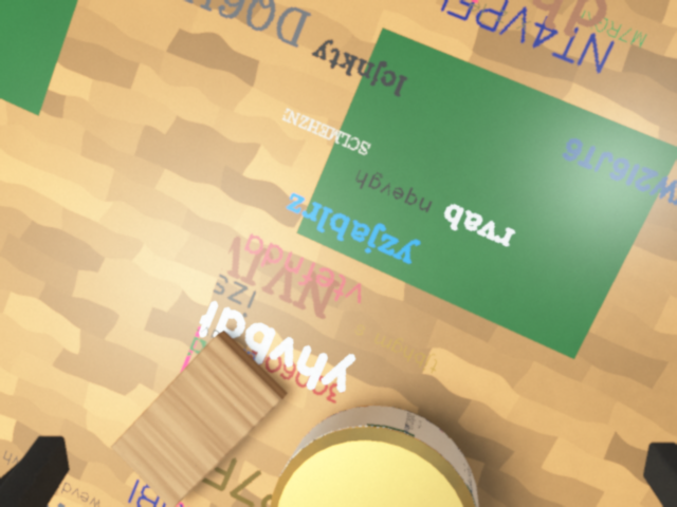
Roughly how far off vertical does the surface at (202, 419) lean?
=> 90°
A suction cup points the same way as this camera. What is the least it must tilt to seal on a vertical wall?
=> 79°
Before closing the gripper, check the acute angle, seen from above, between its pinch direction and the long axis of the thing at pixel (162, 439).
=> 47°
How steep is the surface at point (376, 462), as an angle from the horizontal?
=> 0°
